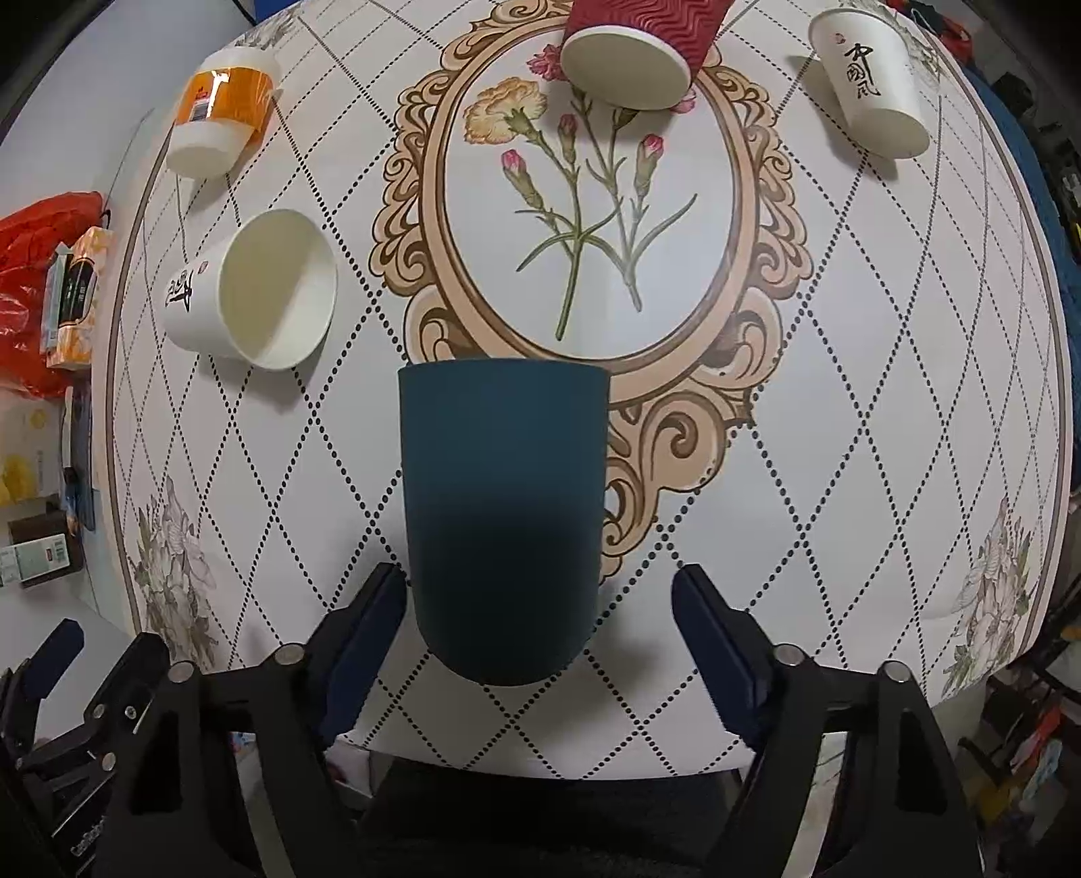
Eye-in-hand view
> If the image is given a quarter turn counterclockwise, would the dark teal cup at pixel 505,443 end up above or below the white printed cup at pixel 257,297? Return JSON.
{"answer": "above"}
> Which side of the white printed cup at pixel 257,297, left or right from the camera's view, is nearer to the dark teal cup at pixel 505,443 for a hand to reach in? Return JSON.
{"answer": "right"}
